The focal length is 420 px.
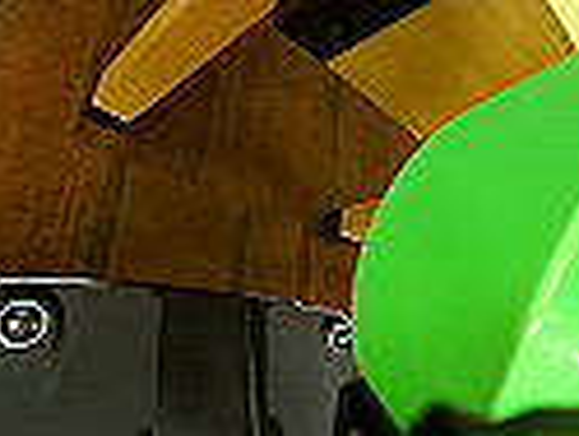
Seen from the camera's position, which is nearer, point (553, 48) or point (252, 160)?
point (553, 48)

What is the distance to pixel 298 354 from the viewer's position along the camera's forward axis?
29.72 inches

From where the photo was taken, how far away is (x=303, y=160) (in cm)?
125.4

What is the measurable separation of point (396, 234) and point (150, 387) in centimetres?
55.6

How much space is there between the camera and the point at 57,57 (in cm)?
85.6

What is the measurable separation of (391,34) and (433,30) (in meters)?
0.027

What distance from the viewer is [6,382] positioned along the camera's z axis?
0.482 meters

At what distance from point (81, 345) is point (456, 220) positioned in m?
0.556

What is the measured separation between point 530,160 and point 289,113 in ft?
3.942

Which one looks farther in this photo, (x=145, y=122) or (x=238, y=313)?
(x=145, y=122)

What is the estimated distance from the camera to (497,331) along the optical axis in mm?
81

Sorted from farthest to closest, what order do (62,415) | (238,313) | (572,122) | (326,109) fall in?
(326,109) > (238,313) > (62,415) > (572,122)

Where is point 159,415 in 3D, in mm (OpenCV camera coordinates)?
(-183, 278, 599)

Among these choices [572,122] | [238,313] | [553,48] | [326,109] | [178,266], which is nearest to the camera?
[572,122]

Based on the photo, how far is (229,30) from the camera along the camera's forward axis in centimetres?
58.5

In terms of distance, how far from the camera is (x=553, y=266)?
7.5 centimetres

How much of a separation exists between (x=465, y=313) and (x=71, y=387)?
55.9 centimetres

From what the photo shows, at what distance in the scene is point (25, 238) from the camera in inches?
30.30

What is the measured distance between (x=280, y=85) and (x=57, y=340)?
94.0 cm

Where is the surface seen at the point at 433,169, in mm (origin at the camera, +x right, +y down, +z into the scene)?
(40, -14, 115)

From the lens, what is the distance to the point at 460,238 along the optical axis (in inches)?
3.77

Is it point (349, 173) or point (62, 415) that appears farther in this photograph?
point (349, 173)

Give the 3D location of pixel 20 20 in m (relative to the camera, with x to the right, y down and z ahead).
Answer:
(-0.517, -0.381, 0.825)
